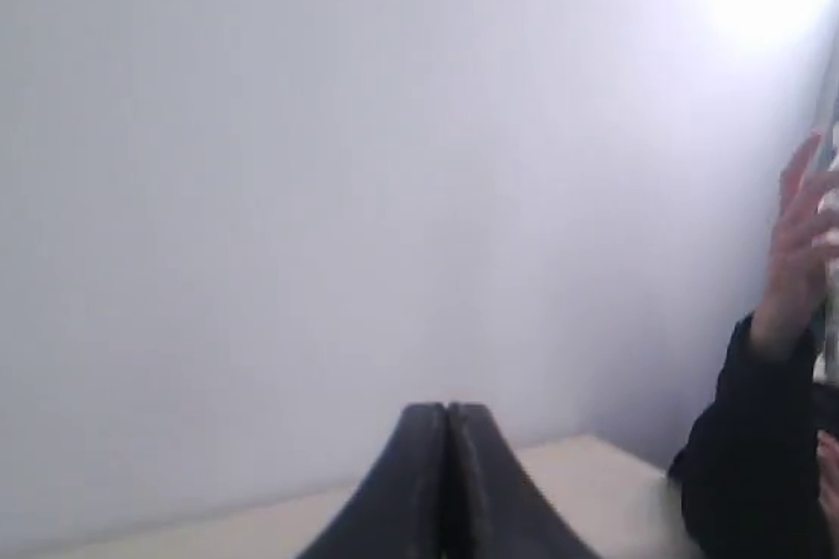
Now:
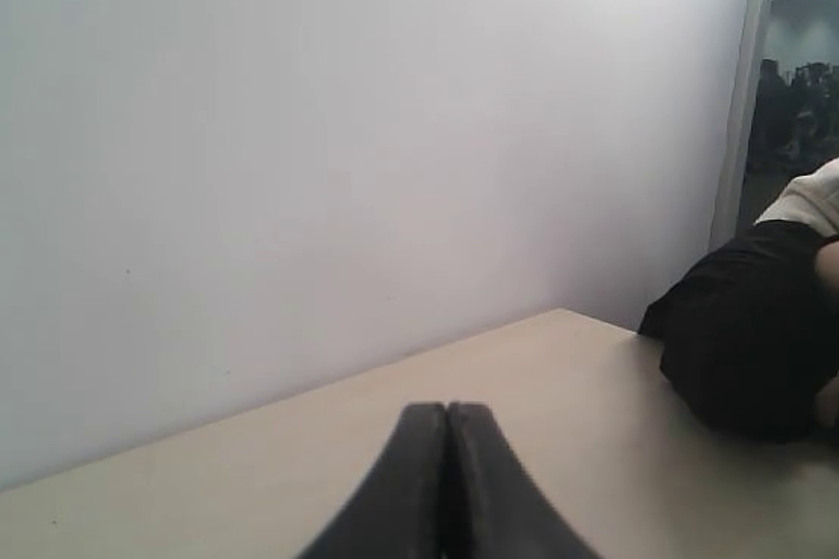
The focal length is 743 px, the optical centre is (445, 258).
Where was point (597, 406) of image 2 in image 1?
[619, 547]
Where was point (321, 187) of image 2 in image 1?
[377, 289]
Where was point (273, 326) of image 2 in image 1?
[310, 418]
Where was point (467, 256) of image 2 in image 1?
[504, 372]
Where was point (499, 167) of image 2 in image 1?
[545, 290]
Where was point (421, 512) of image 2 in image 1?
on the gripper
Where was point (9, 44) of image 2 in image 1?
[126, 134]
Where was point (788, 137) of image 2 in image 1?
hidden
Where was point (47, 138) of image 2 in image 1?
[142, 219]
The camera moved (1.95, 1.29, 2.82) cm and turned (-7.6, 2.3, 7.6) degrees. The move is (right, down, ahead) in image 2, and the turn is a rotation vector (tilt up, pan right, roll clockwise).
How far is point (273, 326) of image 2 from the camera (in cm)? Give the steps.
Same point in image 1: (310, 418)
Lens distortion: small
With the camera's turn undone = (310, 418) rotated by (7.6, -2.3, -7.6) degrees = (298, 336)
Disparity in x = 298 - 273 = 25 px
Pixels from centre = 298 - 445 = -147 px
Depth = (focal length * move right - pixels from centre * move ahead) / disparity = (743 * 1.95 - (-147) * 2.82) / 25 = (1448.85 - (-414.54)) / 25 = 1863.39 / 25 = 74.5 cm
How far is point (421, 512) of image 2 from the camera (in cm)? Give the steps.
Same point in image 1: it moves with the camera, so can't triangulate
Estimated depth ~ 8.3 cm
